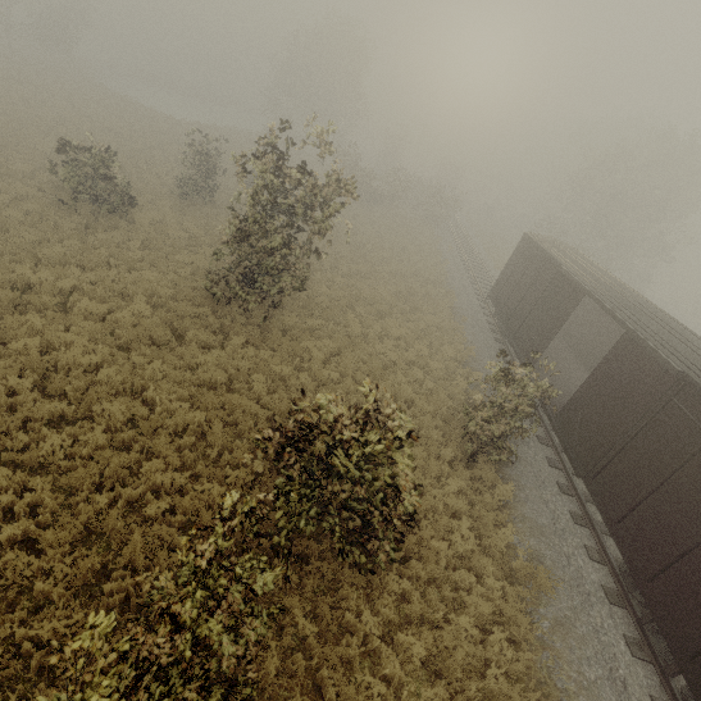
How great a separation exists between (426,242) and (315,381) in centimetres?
2473

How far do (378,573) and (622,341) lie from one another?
8836mm

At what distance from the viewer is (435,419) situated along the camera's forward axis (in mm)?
13767

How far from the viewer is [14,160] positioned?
1889 cm

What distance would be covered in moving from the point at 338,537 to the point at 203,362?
22.5ft

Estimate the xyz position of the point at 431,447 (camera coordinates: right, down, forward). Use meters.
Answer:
(2.30, 2.78, 12.01)

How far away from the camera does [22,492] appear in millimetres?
7423

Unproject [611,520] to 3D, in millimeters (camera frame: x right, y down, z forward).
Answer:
(5996, 3898, 9836)

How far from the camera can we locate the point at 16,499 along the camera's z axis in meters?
7.07

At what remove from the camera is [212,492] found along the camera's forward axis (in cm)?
836

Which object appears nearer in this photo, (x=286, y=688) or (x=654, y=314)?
(x=286, y=688)

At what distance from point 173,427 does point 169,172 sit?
21.1m

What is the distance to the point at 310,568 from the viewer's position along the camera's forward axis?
7.87m

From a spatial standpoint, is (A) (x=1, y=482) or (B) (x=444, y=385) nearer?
(A) (x=1, y=482)

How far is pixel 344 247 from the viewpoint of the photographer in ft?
80.2

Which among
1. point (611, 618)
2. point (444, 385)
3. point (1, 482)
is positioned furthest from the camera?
point (444, 385)

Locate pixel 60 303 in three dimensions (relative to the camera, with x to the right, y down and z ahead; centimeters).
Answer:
(-882, -146, 1206)

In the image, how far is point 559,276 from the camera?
52.2ft

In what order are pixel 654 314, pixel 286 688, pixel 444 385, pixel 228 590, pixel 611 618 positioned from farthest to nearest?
pixel 444 385 > pixel 654 314 > pixel 611 618 > pixel 286 688 > pixel 228 590

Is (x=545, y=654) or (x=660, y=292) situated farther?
(x=660, y=292)
